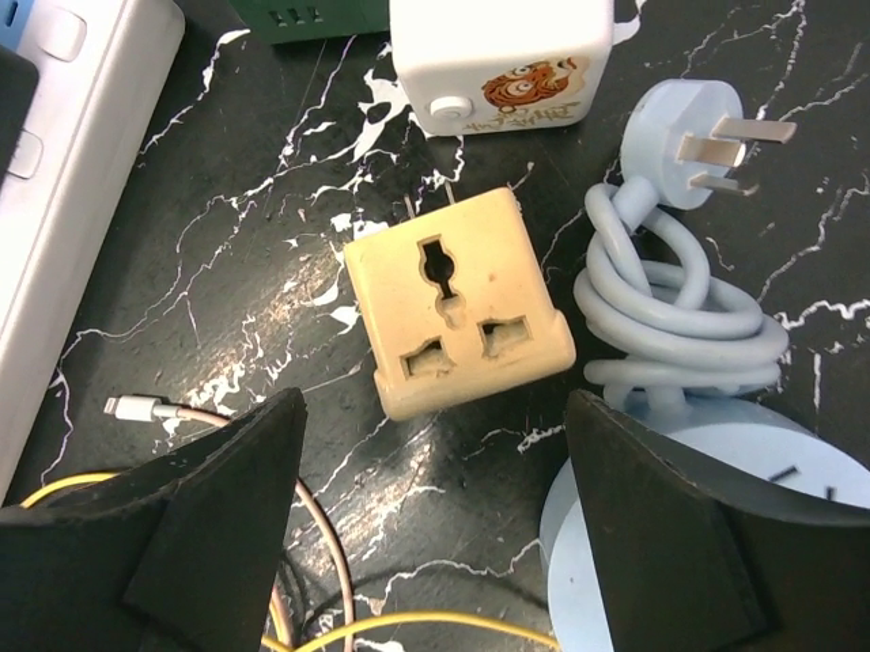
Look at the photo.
To make the white power strip's bounding box enclose the beige adapter as well, do you extend it on the left or right side? -> right
If tape were laid horizontally from the left edge of the picture, which would it reach using less tape, the beige adapter or the white power strip? -> the white power strip
If pixels are streamed from the bottom row upward, does the beige adapter arrive after the white power strip? -> no
